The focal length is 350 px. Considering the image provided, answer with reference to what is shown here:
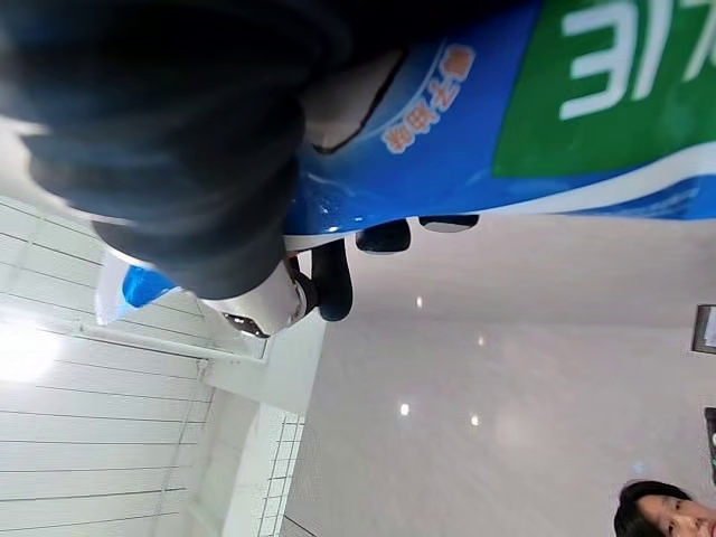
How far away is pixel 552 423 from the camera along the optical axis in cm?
134.4

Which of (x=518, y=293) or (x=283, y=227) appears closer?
(x=283, y=227)

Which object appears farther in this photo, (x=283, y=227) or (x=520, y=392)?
(x=520, y=392)

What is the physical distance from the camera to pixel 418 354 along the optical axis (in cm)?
175.1

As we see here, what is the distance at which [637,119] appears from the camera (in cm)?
8.2

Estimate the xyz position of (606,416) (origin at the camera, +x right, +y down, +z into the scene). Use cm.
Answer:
(94.7, 47.6, 124.4)

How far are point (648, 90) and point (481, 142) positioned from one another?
0.118ft

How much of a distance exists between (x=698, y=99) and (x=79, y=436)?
8.752 feet

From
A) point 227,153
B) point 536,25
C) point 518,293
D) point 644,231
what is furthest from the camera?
point 518,293

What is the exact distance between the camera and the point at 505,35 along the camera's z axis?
0.255ft

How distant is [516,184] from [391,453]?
181.9 cm

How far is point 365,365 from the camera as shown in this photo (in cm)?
191.9

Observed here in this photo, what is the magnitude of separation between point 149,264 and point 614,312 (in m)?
1.43

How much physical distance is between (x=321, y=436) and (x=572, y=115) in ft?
6.78

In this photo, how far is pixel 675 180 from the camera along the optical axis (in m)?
0.09

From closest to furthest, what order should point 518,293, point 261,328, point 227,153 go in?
point 227,153 → point 261,328 → point 518,293

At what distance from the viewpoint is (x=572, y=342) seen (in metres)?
1.36

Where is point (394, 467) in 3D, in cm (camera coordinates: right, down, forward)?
(25.5, 87.2, 166.4)

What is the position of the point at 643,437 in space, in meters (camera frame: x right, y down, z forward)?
(1.017, 0.520, 1.167)

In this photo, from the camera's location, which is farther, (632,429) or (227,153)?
(632,429)

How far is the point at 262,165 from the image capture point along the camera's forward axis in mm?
63

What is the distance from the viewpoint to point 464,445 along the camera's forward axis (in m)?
1.51

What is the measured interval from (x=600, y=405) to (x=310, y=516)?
1447 mm
